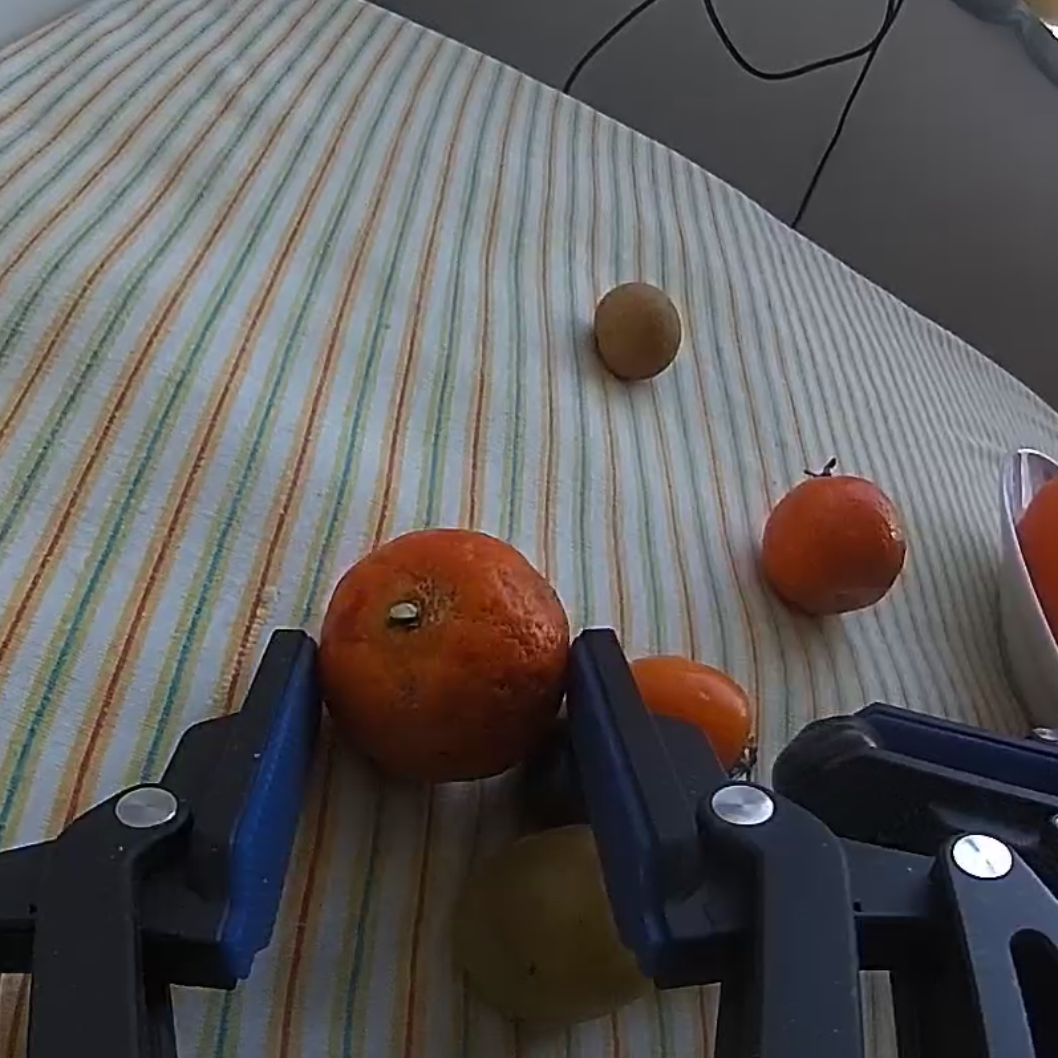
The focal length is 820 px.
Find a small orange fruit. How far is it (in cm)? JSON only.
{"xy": [442, 636], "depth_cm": 10.9}
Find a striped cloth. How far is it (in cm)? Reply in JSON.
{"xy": [228, 288], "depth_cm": 17.4}
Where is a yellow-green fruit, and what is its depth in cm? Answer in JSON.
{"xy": [538, 947], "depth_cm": 9.4}
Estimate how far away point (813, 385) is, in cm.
26.2
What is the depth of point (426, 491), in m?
0.161
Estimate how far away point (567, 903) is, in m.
0.095
